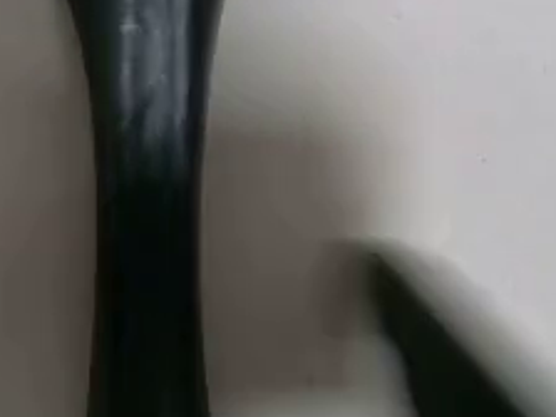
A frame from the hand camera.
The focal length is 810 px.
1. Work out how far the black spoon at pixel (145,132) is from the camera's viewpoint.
About 116 millimeters.
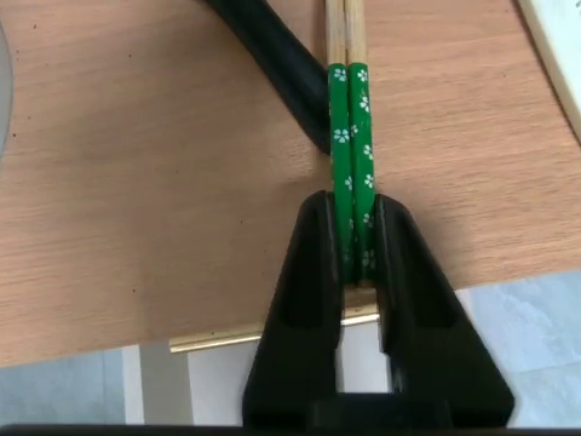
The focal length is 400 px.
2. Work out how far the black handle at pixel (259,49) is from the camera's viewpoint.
About 153 millimeters.
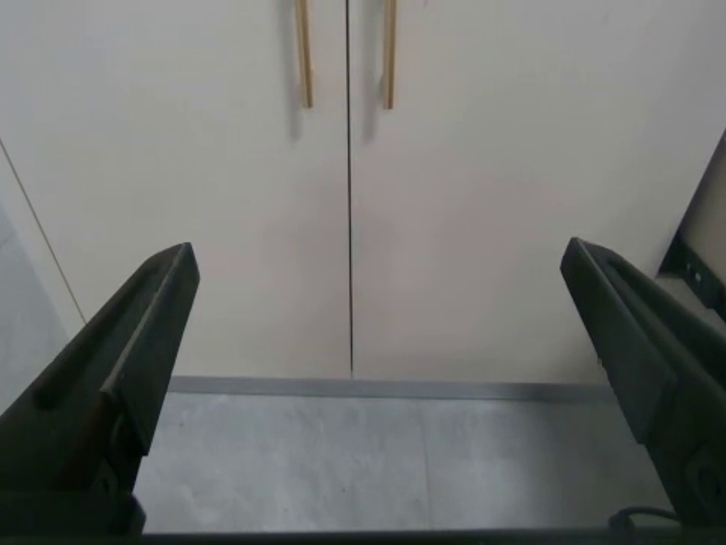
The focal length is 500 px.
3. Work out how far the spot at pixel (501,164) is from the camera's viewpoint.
About 524 millimeters.
